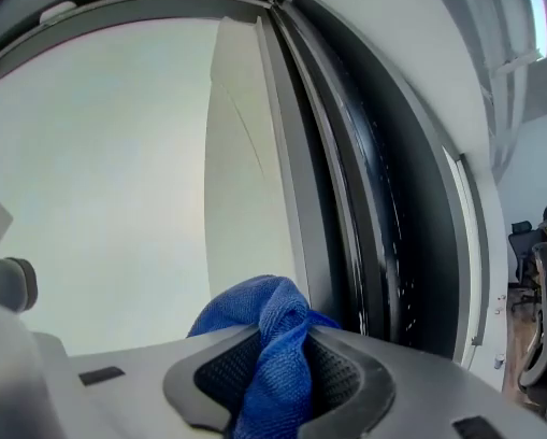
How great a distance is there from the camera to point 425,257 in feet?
0.29

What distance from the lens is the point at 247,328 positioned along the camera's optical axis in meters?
0.08

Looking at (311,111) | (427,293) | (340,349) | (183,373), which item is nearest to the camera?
(183,373)

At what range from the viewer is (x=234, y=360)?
61 millimetres

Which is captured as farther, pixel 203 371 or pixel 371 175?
pixel 371 175

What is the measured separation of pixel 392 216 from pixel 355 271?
48 mm

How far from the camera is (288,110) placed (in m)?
0.16

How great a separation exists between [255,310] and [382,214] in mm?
107

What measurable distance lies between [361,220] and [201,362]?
0.12 m

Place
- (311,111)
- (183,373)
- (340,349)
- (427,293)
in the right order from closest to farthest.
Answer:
1. (183,373)
2. (340,349)
3. (427,293)
4. (311,111)

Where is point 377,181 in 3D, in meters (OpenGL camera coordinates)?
(0.076, 0.030, -0.106)

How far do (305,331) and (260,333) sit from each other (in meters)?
0.03

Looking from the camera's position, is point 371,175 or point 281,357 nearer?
point 281,357

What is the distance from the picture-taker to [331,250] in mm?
114

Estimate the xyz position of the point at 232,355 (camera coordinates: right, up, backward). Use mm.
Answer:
(-20, -64, -60)

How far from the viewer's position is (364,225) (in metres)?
0.10

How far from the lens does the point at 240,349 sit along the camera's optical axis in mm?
65

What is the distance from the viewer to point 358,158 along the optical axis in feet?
0.34

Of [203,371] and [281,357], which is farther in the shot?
[281,357]

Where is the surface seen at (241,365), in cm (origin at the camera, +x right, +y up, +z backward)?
(-1.8, -7.6, -6.5)

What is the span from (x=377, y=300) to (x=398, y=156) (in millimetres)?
99

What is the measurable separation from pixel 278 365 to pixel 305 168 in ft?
0.45

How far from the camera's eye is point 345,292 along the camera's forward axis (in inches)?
4.23
